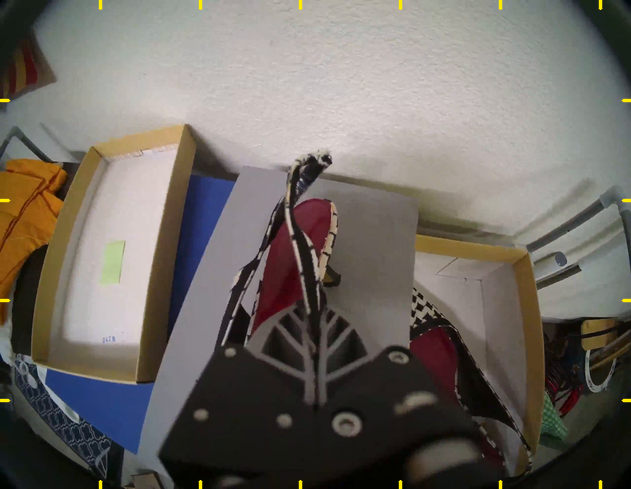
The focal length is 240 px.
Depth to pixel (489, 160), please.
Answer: 0.238 m
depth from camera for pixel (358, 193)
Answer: 0.231 m
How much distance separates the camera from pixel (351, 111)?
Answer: 0.226 m
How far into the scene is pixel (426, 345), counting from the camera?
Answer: 0.268 m
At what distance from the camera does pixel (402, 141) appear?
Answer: 0.246 m
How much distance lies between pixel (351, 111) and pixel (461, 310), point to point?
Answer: 0.280 m
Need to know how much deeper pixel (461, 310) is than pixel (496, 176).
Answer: 0.042 m
